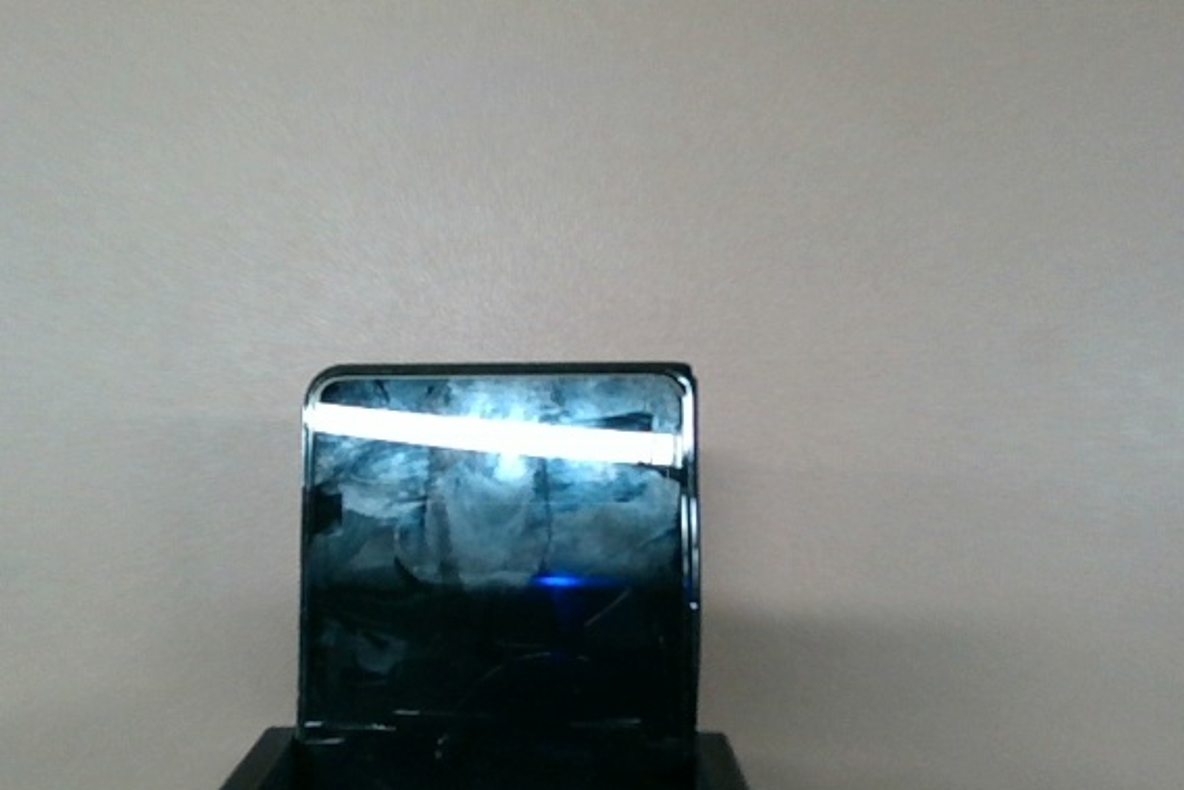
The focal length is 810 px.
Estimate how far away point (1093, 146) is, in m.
0.212
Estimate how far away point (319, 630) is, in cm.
14.7
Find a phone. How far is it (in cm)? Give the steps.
Location: (501, 547)
Endpoints: (303, 663), (695, 663)
Span in the image = 695 - 303 = 392 px
Actual span: about 7.1 cm
Depth = focal length * actual span / span in the image = 810 * 7.1 / 392 = 14.7 cm
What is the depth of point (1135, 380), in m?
0.212
